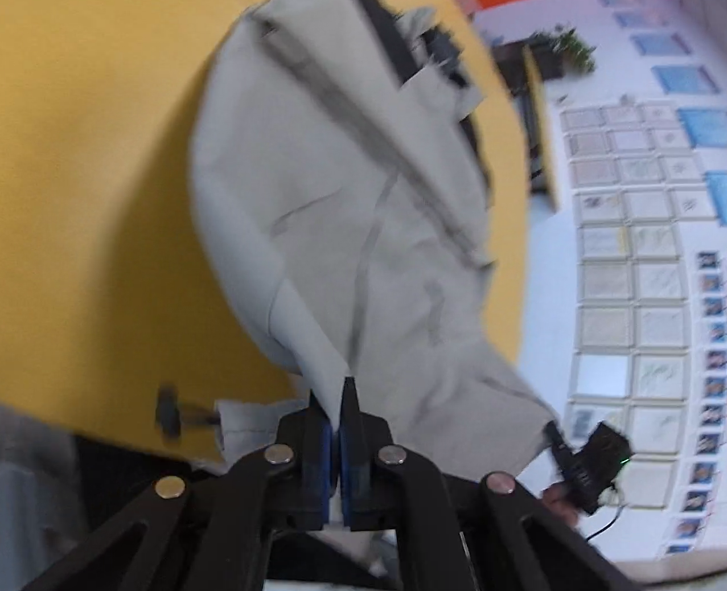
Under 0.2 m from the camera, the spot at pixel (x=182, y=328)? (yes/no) no
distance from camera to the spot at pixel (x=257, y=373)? 0.294 m
